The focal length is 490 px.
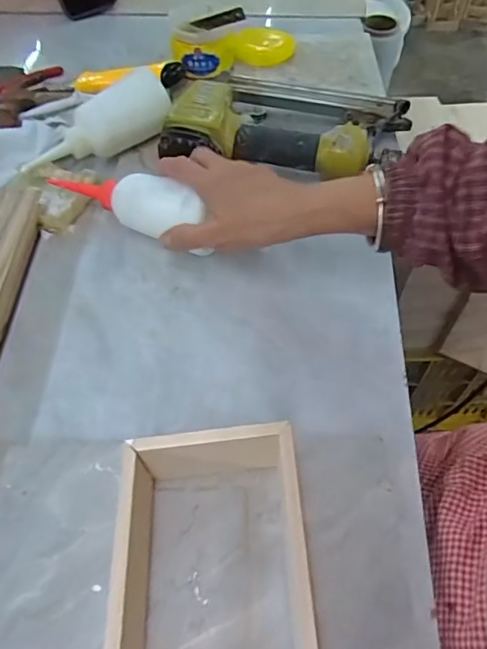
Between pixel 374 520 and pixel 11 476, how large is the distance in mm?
248

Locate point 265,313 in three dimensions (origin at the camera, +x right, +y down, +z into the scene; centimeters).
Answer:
(1.9, -1.0, 41.6)

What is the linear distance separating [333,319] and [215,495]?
175 mm

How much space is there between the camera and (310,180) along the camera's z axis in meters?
0.490

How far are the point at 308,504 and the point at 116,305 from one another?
22.9 centimetres

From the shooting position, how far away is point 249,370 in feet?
1.254

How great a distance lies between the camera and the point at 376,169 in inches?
14.01

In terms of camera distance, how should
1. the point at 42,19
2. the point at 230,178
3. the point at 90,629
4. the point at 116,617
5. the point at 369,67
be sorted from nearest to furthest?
1. the point at 116,617
2. the point at 90,629
3. the point at 230,178
4. the point at 369,67
5. the point at 42,19

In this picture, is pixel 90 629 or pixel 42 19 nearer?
pixel 90 629

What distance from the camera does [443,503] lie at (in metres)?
0.340

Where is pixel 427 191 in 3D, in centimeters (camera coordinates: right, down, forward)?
(11.7, -8.5, 30.9)

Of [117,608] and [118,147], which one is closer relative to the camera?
[117,608]

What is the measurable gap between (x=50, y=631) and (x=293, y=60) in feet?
2.078

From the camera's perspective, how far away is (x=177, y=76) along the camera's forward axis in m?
0.580

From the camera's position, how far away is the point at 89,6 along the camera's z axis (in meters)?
0.705

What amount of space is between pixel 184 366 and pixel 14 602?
187 mm

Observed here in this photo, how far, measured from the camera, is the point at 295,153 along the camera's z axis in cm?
47.0

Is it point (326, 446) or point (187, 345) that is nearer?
point (326, 446)

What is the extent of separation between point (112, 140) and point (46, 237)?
117 mm

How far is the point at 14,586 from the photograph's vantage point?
0.982ft

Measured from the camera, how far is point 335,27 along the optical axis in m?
0.672

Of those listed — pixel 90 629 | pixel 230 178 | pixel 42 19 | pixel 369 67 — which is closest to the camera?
pixel 90 629

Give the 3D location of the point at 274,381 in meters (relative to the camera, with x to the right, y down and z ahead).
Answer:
(0.024, 0.044, 0.378)
